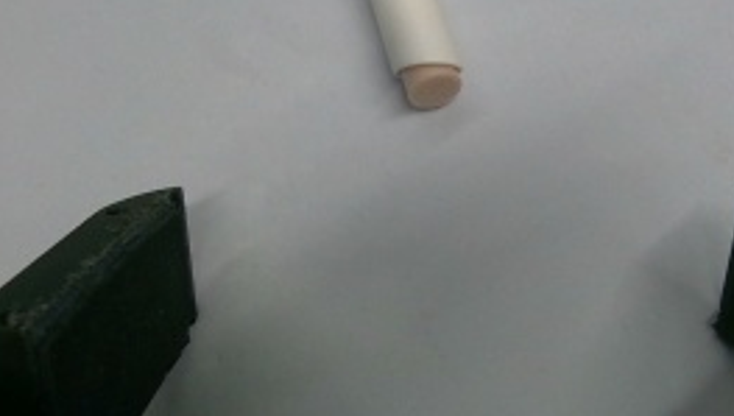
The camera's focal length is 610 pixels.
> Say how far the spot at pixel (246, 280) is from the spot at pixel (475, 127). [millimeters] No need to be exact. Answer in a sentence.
Taking depth into account, the spot at pixel (246, 280) and the spot at pixel (475, 127) are 51 mm apart.
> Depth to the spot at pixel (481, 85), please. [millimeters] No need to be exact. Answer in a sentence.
Along the camera's viewing axis, the spot at pixel (481, 85) is 119 mm out.
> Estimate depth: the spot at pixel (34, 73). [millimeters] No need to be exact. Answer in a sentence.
The camera is separated from the spot at pixel (34, 73) by 128 mm.
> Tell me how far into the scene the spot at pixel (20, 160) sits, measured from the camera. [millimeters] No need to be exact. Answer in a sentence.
The spot at pixel (20, 160) lies at roughly 119 mm from the camera.
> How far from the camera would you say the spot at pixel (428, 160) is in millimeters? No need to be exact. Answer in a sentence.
The spot at pixel (428, 160) is at a depth of 113 mm.
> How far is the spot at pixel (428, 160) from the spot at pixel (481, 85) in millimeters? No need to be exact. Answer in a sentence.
The actual distance between the spot at pixel (428, 160) and the spot at pixel (481, 85) is close to 20 mm.
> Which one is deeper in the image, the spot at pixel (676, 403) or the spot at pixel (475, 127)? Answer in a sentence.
Measured from the camera, the farther of the spot at pixel (475, 127) and the spot at pixel (676, 403) is the spot at pixel (475, 127).
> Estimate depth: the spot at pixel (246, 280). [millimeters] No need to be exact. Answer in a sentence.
Relative to the camera, the spot at pixel (246, 280) sits at a depth of 106 mm.
